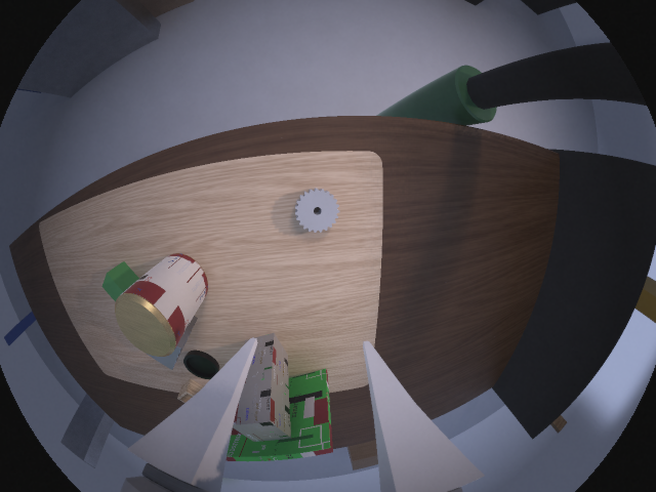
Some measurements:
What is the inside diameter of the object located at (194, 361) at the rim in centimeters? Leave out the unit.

5.4

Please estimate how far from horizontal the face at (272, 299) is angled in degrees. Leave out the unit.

0

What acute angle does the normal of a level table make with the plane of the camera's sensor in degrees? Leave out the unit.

70

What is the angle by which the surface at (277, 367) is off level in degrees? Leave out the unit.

90

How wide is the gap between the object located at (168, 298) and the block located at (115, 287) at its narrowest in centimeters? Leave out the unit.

4.2

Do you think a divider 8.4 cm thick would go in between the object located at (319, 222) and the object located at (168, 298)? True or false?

True

